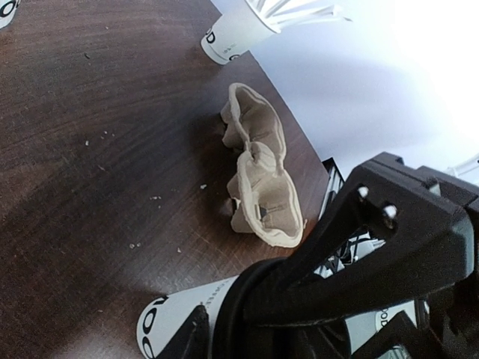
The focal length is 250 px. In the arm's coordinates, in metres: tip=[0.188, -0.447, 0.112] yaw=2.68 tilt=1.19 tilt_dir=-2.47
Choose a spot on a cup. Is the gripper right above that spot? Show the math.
Cup: at (242, 28)
Where the gripper would land: (249, 317)
Error right in the image ≈ 0.019 m (measured parallel to the ground, though from here the point appears left of the landing spot)
Error up in the image ≈ 0.366 m
Image right, in the arm's axes = (cos(yaw), sin(yaw)) = (cos(2.68), sin(2.68)) = (-0.895, 0.445)
Image up, in the arm's axes = (-sin(yaw), cos(yaw)) = (-0.445, -0.895)
Move = error right · image right + error up · image up = 0.019 · (-0.895, 0.445) + 0.366 · (-0.445, -0.895) = (-0.180, -0.319) m
Target = tip + move = (0.188, -0.447) + (-0.180, -0.319) = (0.008, -0.766) m
Length of the move = √((-0.180)² + (-0.319)²) = 0.366 m
Lined up (within 0.02 m)? 0.366 ≥ 0.02, so no
